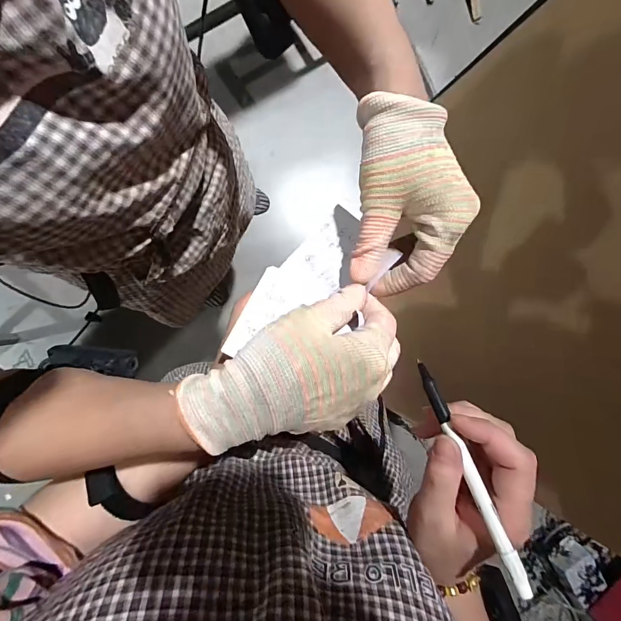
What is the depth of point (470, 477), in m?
0.222
